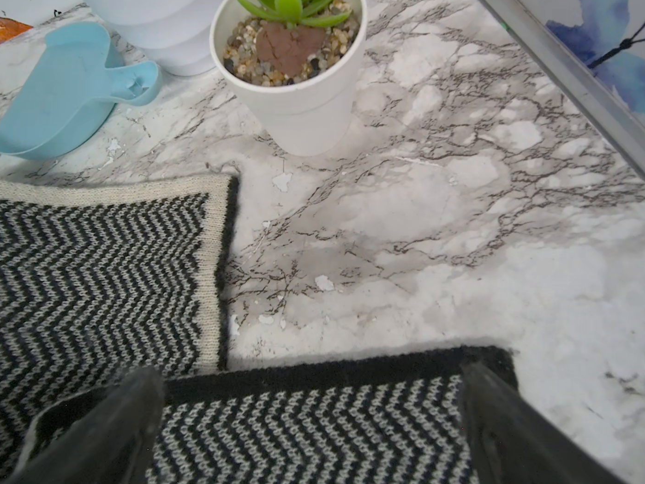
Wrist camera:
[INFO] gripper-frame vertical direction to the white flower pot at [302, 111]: up
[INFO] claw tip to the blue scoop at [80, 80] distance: 34.9 centimeters
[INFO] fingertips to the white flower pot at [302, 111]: 13.4 centimeters
